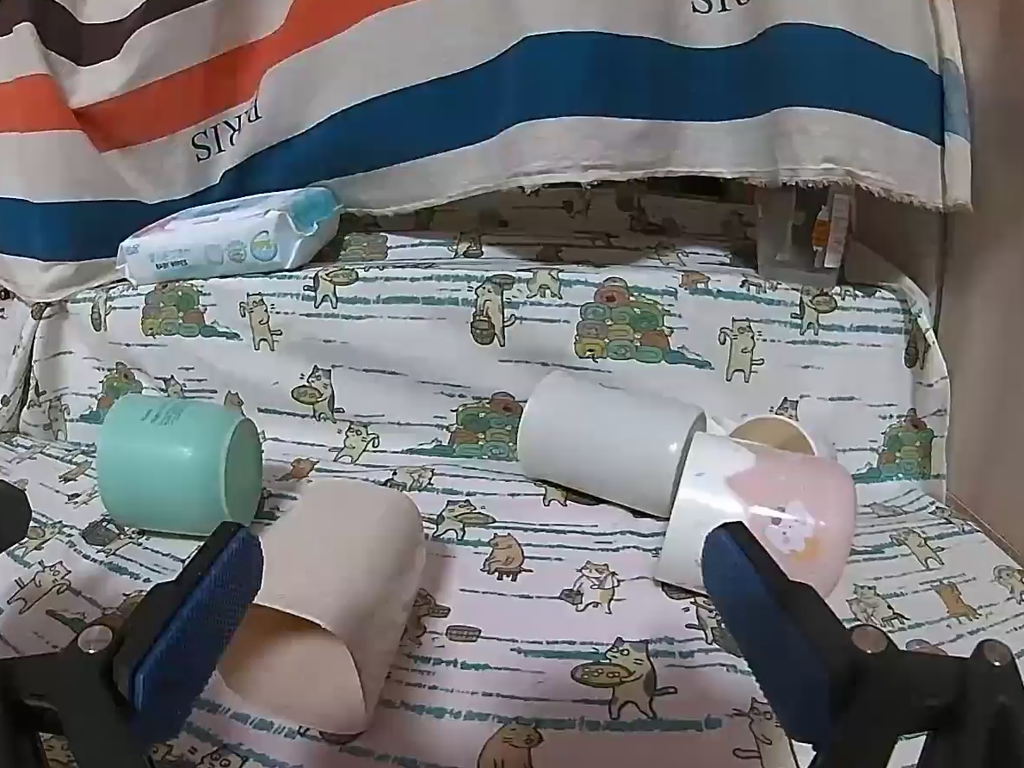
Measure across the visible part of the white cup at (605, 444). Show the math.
Actual span ≈ 7.4 cm
Endpoints: (590, 495), (623, 390)
Span in the image = √((623 - 590)² + (495 - 390)²) = 110 px
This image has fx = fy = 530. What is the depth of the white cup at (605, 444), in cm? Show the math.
Distance from the camera = focal length · actual span / span in the image = 530 · 7.4 / 110 = 35.7 cm
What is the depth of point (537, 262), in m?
0.439
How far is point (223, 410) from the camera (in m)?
0.301
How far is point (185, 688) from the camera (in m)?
0.067
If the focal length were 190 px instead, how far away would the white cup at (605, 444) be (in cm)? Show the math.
Distance from the camera = focal length · actual span / span in the image = 190 · 7.4 / 110 = 12.8 cm
